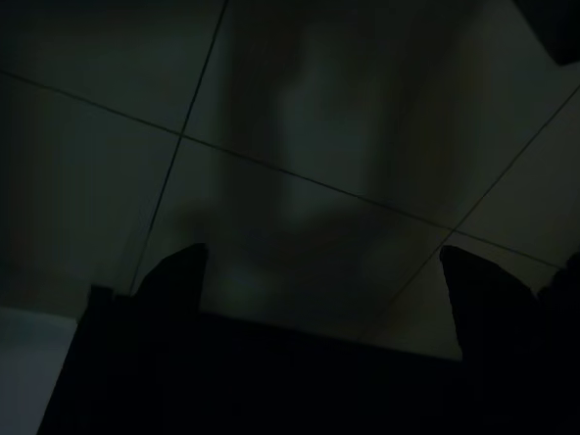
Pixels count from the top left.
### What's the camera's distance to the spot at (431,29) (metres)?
I'd say 0.453 metres.

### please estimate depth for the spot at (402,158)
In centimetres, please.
56.7 centimetres.

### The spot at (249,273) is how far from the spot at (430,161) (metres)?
About 0.349 metres apart.

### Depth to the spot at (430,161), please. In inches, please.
I'd estimate 22.6 inches.

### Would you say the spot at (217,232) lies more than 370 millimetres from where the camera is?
Yes

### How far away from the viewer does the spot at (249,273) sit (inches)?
It's 26.9 inches away.

